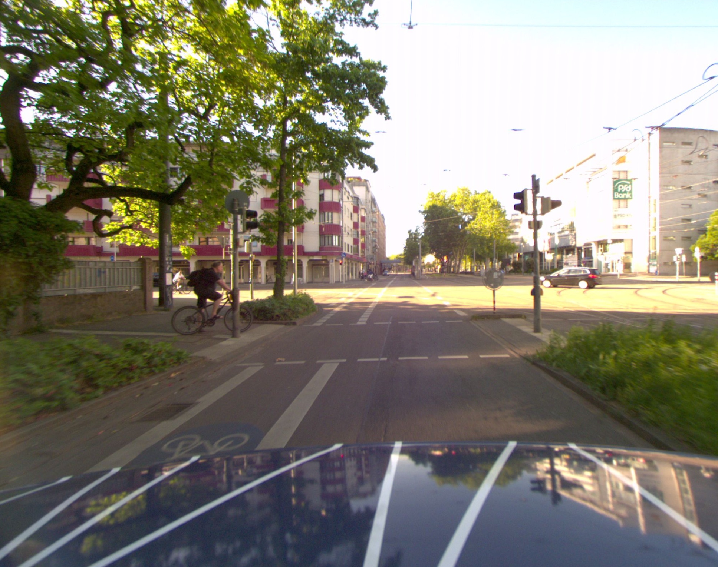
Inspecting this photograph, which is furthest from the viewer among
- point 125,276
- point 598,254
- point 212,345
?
point 598,254

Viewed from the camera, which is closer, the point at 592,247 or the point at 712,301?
the point at 712,301

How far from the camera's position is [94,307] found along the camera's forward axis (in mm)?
10547

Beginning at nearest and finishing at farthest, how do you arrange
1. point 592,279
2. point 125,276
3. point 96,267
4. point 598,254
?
point 96,267 < point 125,276 < point 592,279 < point 598,254

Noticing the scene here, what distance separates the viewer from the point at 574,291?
21356mm

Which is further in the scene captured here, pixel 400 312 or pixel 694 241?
pixel 694 241

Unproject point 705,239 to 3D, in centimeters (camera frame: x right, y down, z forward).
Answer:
(5396, -678, 4609)

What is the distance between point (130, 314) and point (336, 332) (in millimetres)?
6935

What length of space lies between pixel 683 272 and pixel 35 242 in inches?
2954

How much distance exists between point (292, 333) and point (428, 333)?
3.82 meters

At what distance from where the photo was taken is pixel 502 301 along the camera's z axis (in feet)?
50.7

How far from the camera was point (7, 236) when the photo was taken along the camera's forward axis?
7.40 meters

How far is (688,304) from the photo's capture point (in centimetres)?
1261

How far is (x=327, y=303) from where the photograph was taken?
17515 millimetres

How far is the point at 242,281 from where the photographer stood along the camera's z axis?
153 ft

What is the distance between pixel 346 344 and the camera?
26.0 ft

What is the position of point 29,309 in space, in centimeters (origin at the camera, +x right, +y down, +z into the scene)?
(-740, 58, 871)

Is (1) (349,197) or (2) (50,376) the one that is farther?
(1) (349,197)

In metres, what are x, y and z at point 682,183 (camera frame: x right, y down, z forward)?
(54.54, -16.80, 50.14)

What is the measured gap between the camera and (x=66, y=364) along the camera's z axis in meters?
4.93

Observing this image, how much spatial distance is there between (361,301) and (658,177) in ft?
209

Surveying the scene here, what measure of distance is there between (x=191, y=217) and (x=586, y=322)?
13518 millimetres

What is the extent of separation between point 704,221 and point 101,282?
256ft
